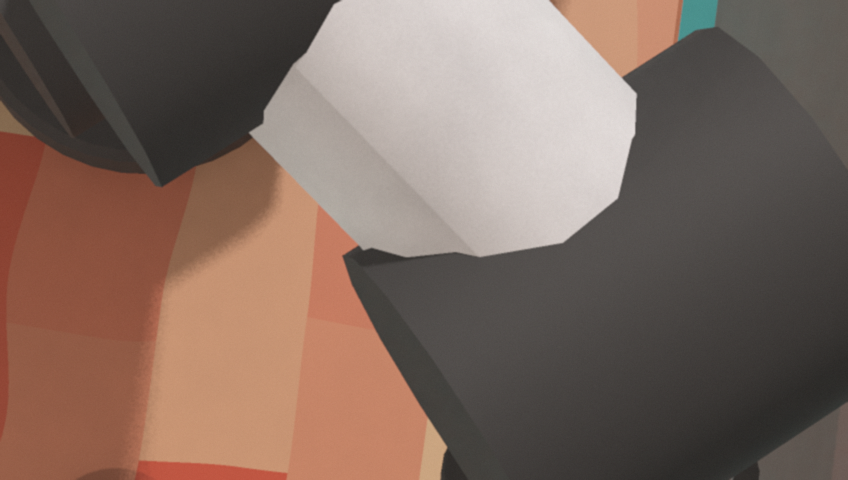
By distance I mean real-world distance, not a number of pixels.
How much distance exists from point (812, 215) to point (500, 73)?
89 millimetres

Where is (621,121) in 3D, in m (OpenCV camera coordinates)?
(0.052, -0.031, 0.802)

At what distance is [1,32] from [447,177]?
410 millimetres

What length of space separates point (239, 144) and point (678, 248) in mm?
461

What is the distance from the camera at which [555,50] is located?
0.797 meters

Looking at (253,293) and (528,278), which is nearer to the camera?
(528,278)

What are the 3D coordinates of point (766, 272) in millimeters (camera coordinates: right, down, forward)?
(89, 8, 789)

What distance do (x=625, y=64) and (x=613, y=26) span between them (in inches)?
0.65

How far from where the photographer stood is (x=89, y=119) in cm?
110.7

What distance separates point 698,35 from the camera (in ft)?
2.737

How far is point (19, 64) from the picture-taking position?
1.200 metres

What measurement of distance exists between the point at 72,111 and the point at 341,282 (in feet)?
0.576

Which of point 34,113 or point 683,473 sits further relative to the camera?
point 34,113

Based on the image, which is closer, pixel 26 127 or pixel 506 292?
pixel 506 292

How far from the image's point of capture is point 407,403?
4.009 feet

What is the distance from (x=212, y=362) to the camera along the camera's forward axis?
4.006 feet

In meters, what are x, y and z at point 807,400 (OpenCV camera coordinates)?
(0.102, 0.043, 0.811)

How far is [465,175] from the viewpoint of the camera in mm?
786

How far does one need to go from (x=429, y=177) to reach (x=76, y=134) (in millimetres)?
349

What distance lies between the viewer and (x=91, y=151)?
1.199 metres

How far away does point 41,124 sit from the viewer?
1199 mm
